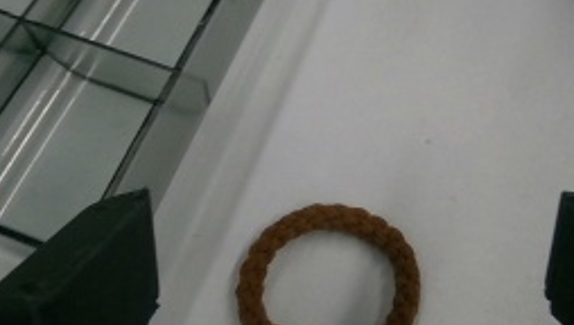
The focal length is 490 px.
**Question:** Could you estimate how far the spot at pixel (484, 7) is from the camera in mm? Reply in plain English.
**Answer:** The spot at pixel (484, 7) appears at a camera distance of 195 millimeters.

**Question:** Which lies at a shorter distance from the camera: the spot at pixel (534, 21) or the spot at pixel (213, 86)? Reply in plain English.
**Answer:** When the spot at pixel (534, 21) and the spot at pixel (213, 86) are compared by distance to the camera, the closer is the spot at pixel (213, 86).

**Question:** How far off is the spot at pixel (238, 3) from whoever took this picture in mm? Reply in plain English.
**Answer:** From where the picture was taken, the spot at pixel (238, 3) is about 165 millimeters away.

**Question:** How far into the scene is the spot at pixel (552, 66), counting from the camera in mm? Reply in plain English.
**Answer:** The z-distance from the camera to the spot at pixel (552, 66) is 184 millimeters.

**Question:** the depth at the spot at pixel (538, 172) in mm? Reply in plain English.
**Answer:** The photo places the spot at pixel (538, 172) at a depth of 166 millimeters.

